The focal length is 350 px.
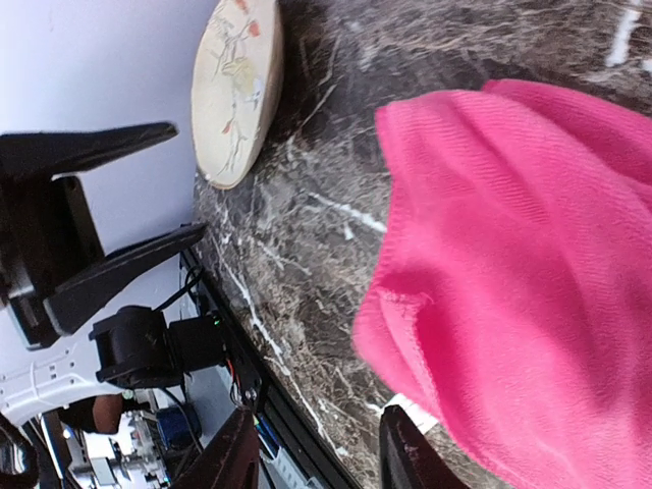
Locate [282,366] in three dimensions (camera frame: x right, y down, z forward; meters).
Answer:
(-0.030, 0.109, 0.302)

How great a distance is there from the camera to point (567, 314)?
0.097 metres

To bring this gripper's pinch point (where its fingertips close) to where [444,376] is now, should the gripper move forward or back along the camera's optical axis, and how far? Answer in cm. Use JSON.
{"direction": "forward", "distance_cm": 4.5}

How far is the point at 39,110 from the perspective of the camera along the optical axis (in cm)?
33.3

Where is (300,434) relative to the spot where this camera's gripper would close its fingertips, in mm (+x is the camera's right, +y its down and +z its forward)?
(-16, 124, 199)

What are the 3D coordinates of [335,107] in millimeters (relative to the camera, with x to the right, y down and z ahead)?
(12, -86, 208)

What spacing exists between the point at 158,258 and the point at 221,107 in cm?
24.1

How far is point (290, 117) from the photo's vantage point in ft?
0.820

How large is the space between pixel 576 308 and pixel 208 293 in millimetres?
400

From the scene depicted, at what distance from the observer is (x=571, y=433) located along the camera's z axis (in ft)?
0.300

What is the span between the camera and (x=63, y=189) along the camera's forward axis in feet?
0.480

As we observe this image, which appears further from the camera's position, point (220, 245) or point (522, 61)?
point (220, 245)

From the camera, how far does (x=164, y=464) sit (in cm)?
244.6

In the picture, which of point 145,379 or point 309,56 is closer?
point 309,56

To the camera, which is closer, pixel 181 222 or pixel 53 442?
pixel 181 222

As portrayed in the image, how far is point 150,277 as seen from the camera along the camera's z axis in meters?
0.566

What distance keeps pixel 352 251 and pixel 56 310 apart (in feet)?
0.534

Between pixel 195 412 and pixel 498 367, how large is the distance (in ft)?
2.231

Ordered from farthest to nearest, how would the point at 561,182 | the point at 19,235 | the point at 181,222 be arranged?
the point at 181,222 > the point at 19,235 > the point at 561,182

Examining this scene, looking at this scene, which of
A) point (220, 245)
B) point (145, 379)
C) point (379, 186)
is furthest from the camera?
point (220, 245)

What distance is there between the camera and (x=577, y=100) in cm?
8.7

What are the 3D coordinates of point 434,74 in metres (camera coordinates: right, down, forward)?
(0.056, -0.081, 0.147)

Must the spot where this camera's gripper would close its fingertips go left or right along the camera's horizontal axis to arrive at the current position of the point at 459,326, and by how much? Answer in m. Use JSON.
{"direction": "right", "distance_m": 0.060}

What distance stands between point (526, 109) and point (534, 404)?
10.8 centimetres

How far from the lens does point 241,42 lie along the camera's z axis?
0.284 metres

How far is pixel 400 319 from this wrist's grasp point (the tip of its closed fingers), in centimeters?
7.1
